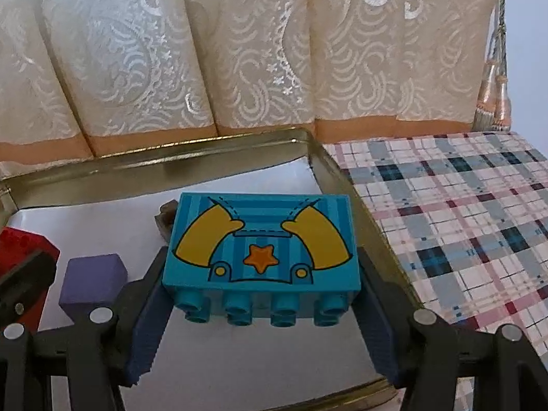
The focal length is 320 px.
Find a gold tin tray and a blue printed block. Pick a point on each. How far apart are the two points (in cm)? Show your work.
Gold tin tray: pixel (178, 165), depth ≈ 25.6 cm
Blue printed block: pixel (278, 258), depth ≈ 9.7 cm
Gap in the image plane ≈ 8.0 cm
Depth gap = 25.6 - 9.7 = 15.9 cm
Total distance = sqrt(gap in the image plane^2 + depth gap^2) = sqrt(8.0^2 + 15.9^2) = 17.8 cm
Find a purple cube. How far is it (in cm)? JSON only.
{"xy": [94, 282], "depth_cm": 16.4}
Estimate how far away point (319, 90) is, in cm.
29.2
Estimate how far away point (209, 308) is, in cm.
9.5
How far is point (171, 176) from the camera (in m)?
0.26
